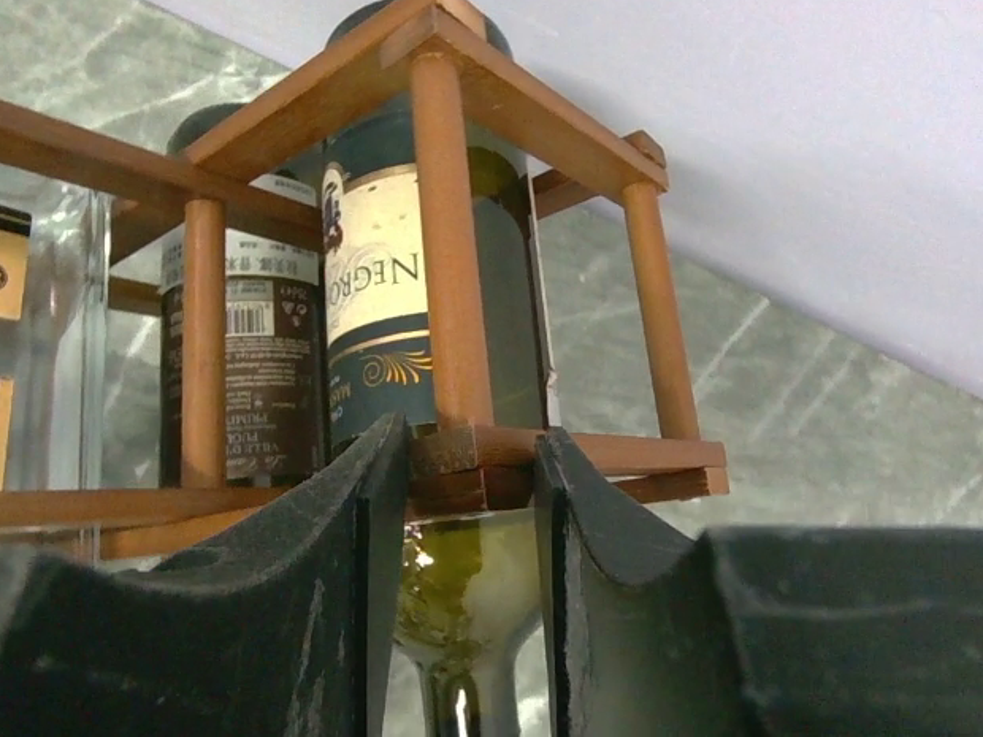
Operator: Is the pointing axis of your fingers within 2 cm of the wine bottle located at (x=381, y=363)? Write 1 for yes and 0 for no.
Robot: 0
Operator: Is the pointing axis of your fingers within 2.8 cm of the wine rack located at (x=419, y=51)? Write 1 for yes and 0 for no.
Robot: 0
Operator: What's the camera depth reading for the wine bottle located at (x=381, y=363), in cm? Roughly is fine.
Robot: about 18 cm
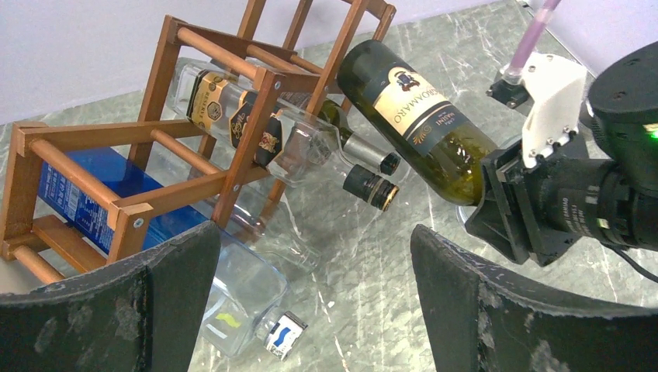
Operator: What's the camera depth reading for the white cap, in cm? Roughly is fine.
Robot: about 26 cm
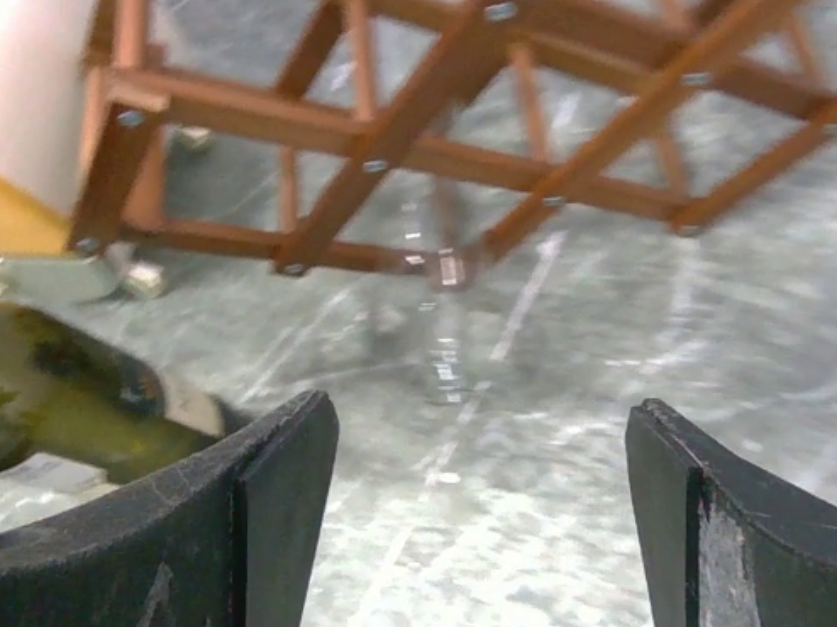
Operator: What's the camera depth reading for the bottle located at (x=14, y=388), in cm? Roughly is fine.
Robot: about 30 cm
